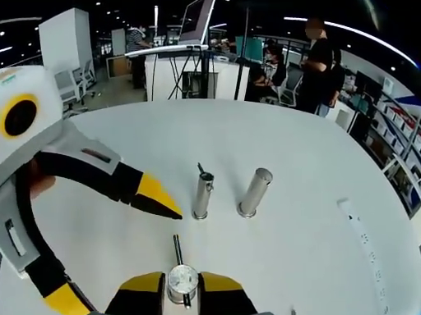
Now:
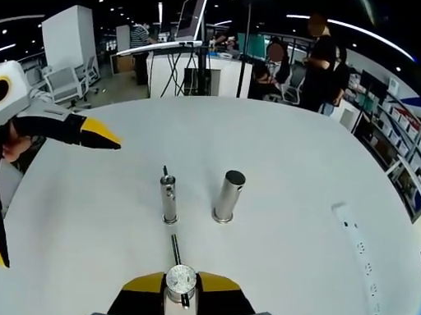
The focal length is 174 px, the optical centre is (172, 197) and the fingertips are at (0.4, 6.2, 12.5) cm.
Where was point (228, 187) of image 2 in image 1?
[257, 183]
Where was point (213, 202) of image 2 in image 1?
[238, 198]
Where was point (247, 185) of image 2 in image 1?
[272, 182]
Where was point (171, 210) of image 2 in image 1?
[203, 206]
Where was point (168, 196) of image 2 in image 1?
[207, 191]
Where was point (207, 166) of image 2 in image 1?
[224, 164]
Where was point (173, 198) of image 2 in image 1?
[211, 193]
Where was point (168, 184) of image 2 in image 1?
[208, 180]
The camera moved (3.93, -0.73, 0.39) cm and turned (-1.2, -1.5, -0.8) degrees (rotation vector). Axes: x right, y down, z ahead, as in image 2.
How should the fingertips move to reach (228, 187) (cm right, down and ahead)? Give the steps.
In image 1: (257, 183)
Lens distortion: too large to triangulate
Depth ≈ 15.6 cm
Right of the camera ≈ 5.2 cm
Down from the camera ≈ -0.9 cm
Offset = (right, down, depth) - fingertips = (5.2, -0.9, 15.6) - (0.4, 6.2, 12.5) = (4.8, -7.1, 3.1) cm
Is that point where the fingertips would close? no
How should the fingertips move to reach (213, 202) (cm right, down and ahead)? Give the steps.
In image 1: (238, 198)
Lens distortion: too large to triangulate
Depth ≈ 21.6 cm
Right of the camera = (x - centre x) · depth / focal length = (213 - 172) · 21.6 / 174 = 5.1 cm
Down from the camera = (y - centre y) · depth / focal length = (202 - 197) · 21.6 / 174 = 0.6 cm
Offset = (right, down, depth) - fingertips = (5.1, 0.6, 21.6) - (0.4, 6.2, 12.5) = (4.7, -5.6, 9.1) cm
Is that point where the fingertips would close? no
